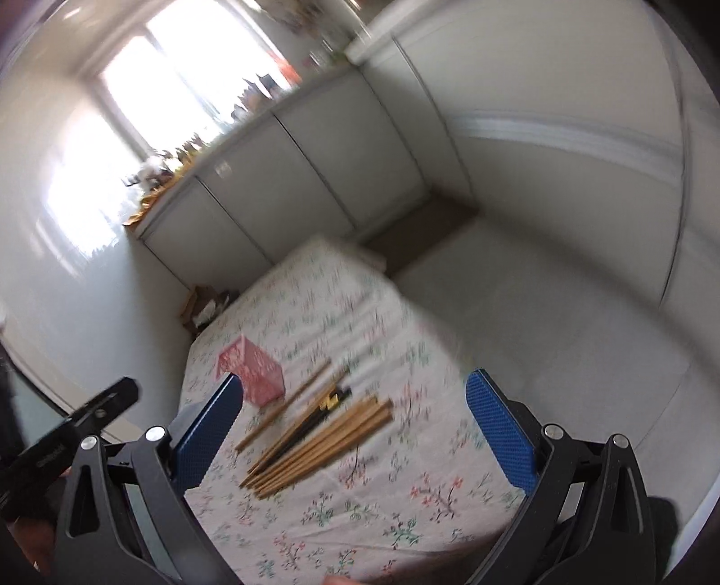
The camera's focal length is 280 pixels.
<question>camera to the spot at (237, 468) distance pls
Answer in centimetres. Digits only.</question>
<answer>37.5</answer>
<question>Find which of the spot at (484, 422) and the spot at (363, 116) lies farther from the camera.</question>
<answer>spot at (363, 116)</answer>
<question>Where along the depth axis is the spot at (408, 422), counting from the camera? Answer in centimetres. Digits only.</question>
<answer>29.8</answer>
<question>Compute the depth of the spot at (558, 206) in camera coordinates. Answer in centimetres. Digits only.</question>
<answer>50.5</answer>
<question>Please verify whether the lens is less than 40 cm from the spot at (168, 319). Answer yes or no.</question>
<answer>No</answer>
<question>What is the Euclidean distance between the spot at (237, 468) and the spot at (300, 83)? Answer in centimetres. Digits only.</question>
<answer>121.2</answer>
